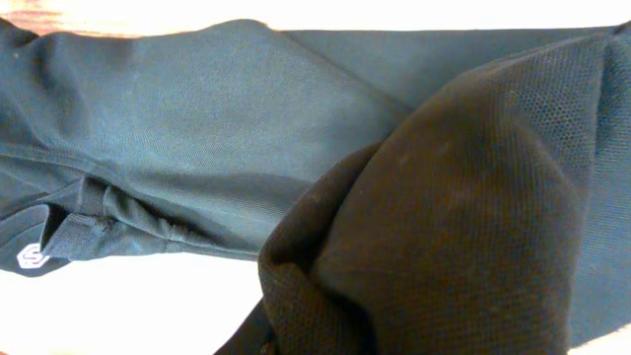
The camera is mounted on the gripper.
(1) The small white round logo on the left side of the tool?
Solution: Yes
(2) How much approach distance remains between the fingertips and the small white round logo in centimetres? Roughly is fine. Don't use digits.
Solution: Twelve centimetres
